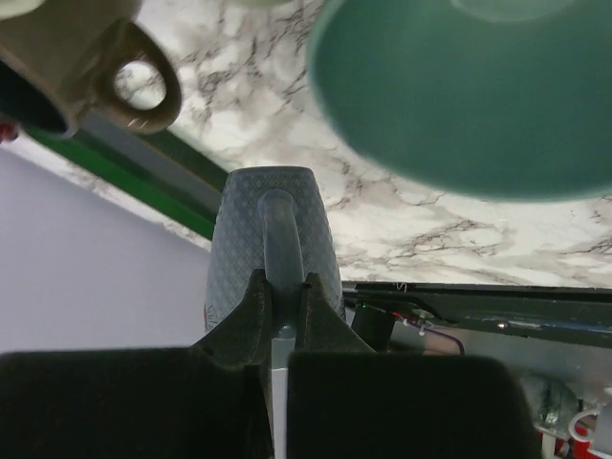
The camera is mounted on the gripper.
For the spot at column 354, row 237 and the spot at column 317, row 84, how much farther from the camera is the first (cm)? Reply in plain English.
The spot at column 354, row 237 is 27.3 cm farther back.
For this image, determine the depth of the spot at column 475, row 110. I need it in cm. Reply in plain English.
About 12.9 cm.
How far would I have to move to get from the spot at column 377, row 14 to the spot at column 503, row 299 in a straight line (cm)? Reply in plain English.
Somewhere around 35.8 cm.
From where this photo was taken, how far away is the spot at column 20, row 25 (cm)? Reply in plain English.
I'd estimate 10.3 cm.
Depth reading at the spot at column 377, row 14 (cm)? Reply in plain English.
About 10.7 cm.
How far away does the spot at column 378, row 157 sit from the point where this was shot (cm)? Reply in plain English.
About 13.0 cm from the camera.
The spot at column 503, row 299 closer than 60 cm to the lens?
yes
